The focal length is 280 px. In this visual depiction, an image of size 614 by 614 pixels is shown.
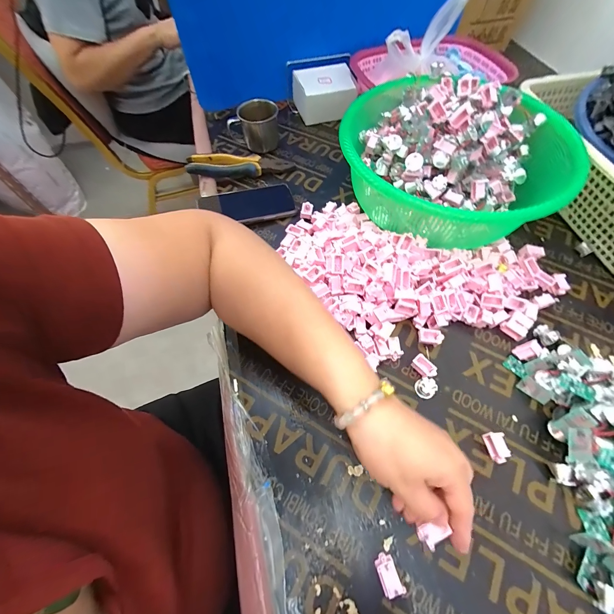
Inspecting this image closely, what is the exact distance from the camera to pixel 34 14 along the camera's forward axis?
0.688 m

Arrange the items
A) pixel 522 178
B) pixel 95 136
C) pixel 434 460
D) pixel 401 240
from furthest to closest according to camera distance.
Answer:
pixel 95 136
pixel 522 178
pixel 401 240
pixel 434 460

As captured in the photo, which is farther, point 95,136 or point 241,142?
point 95,136

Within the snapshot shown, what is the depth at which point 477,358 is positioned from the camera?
0.372 meters

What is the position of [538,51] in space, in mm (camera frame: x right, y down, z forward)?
(600, -662, 732)

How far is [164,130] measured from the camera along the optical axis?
0.915 metres

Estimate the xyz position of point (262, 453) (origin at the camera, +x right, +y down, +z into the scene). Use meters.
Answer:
(-0.050, 0.167, 0.323)

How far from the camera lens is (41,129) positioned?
1207 mm

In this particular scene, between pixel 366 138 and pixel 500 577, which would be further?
pixel 366 138

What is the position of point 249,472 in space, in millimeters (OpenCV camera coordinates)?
(-64, 182, 311)

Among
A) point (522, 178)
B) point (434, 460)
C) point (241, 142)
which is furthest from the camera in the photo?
point (241, 142)

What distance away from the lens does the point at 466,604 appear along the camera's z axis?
26.2cm

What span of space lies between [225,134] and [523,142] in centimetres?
55.3

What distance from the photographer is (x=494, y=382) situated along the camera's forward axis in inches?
14.03

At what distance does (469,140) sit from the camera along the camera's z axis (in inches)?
15.53

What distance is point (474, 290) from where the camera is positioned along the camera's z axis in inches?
15.62

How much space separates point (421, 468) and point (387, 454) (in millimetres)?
26

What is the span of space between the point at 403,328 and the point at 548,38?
0.907 meters

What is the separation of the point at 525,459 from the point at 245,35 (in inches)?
28.21

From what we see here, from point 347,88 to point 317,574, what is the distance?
2.516 ft

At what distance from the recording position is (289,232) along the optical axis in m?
0.457

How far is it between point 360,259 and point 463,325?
0.566ft

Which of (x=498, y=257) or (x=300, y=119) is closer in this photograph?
(x=498, y=257)
